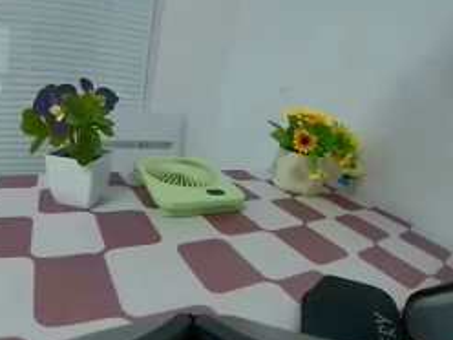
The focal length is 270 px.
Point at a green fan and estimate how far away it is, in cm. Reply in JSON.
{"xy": [181, 185], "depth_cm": 37.3}
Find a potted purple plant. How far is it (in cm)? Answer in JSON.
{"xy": [72, 119], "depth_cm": 27.8}
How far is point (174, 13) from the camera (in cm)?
79.4
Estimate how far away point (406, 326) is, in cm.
12.5
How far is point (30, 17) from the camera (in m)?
0.630
